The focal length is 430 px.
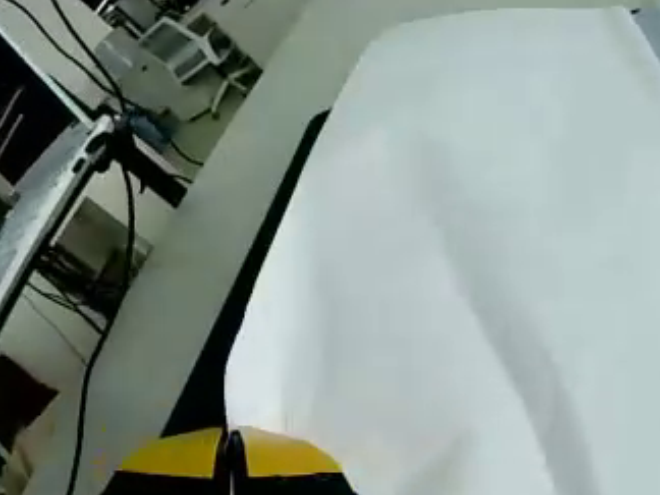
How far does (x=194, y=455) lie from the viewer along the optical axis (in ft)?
0.297

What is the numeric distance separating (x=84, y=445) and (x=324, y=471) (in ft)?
0.992

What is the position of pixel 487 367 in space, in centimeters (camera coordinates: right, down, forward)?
(6.1, 4.4, 15.0)

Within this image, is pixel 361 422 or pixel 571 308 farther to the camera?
pixel 361 422

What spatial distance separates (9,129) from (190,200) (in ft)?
0.817

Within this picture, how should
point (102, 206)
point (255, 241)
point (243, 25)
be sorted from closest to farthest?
point (255, 241)
point (102, 206)
point (243, 25)

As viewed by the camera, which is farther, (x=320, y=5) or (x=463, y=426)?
(x=320, y=5)

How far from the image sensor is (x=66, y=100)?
32.2 cm

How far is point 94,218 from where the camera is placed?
1.668 m

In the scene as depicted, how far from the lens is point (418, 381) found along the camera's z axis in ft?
0.534

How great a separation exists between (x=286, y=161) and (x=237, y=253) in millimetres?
98

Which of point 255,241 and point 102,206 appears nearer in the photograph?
point 255,241

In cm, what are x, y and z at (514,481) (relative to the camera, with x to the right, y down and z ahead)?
(6.6, 7.4, 11.8)

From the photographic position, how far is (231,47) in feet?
9.299

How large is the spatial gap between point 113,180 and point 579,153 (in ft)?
5.992

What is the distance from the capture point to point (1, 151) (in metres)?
0.454

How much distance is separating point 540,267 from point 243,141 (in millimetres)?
379

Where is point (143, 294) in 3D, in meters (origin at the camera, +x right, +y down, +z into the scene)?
(-0.180, 0.047, 0.390)

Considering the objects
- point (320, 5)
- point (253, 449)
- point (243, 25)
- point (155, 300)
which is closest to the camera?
point (253, 449)

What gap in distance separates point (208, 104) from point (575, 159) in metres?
3.288

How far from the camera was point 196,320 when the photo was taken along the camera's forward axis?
0.992 feet

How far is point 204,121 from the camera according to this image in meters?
3.187

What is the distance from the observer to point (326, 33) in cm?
53.2
